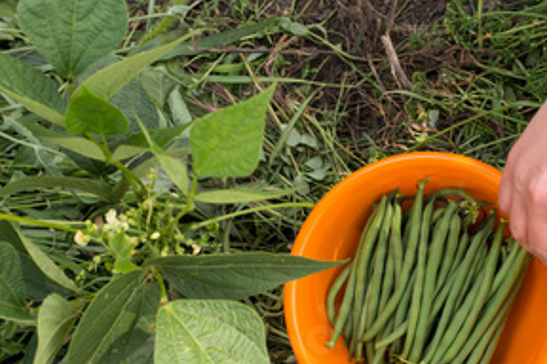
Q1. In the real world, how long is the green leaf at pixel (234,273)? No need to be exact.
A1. 108 mm

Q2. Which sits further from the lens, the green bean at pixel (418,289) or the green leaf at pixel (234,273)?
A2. the green bean

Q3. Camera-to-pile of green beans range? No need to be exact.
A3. 619 mm

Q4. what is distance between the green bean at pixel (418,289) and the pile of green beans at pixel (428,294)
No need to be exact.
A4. 8 mm

